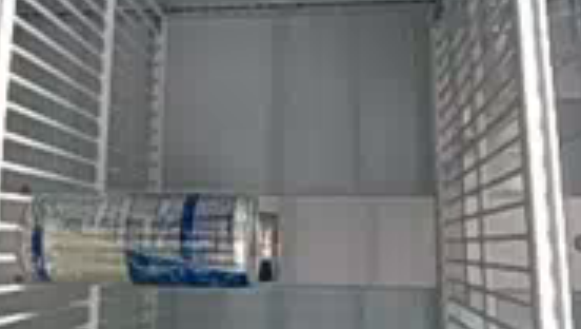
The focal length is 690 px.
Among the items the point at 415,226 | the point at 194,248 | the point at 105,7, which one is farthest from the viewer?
the point at 415,226

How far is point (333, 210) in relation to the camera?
66.9 centimetres

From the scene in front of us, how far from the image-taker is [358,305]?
2.234 feet

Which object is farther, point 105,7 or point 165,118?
point 165,118

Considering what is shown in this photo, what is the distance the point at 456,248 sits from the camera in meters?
0.621

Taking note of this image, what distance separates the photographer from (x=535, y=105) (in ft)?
1.099

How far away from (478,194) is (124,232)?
0.254 metres

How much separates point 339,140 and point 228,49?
5.85 inches

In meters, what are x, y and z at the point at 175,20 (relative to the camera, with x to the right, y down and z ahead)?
(-0.123, -0.152, 0.708)

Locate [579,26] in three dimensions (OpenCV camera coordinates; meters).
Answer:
(0.146, -0.071, 0.357)

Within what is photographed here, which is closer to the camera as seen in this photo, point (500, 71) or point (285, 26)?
point (500, 71)

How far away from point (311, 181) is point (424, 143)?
0.117 metres

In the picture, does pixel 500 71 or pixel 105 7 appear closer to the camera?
pixel 500 71

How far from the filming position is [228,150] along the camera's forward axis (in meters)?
0.701

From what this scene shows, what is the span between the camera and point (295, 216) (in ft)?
2.203

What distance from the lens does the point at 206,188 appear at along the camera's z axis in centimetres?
69.7

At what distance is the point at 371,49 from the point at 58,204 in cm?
39.7

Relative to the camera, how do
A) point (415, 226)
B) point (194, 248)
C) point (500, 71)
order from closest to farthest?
point (194, 248) < point (500, 71) < point (415, 226)

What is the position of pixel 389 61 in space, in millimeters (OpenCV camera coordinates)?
(99, -105, 696)

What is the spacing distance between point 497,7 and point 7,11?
0.290 meters

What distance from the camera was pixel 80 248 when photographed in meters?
0.384

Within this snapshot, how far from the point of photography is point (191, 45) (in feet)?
2.325

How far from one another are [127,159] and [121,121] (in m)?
0.043
